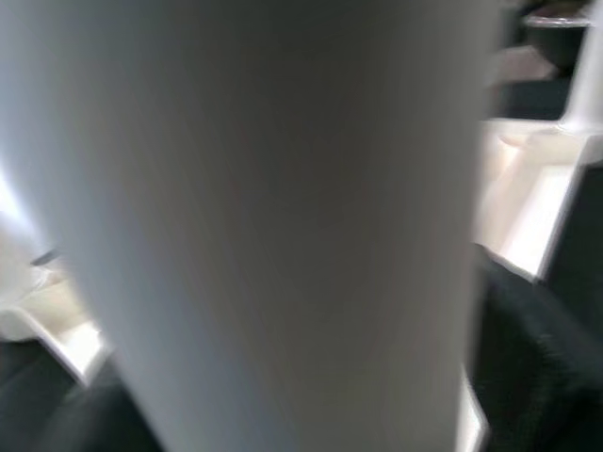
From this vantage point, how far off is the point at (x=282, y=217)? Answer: It's roughly 51 millimetres from the lens.
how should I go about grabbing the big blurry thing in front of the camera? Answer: Back off slowly to get a clear view of its edges before trying to grip it.
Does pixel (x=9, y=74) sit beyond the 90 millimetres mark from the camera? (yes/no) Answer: no
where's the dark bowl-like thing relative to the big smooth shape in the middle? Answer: to its right, near the top
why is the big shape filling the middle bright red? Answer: It isn't red, it's a plain grey.
